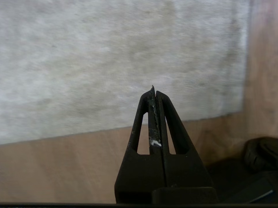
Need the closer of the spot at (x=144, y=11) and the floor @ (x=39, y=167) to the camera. spot at (x=144, y=11)
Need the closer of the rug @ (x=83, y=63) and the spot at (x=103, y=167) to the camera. rug @ (x=83, y=63)
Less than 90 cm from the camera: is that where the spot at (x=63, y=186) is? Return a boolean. True
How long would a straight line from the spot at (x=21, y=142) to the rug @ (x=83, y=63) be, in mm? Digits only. 329
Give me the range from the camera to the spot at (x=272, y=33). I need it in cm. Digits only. 42
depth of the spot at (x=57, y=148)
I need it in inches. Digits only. 22
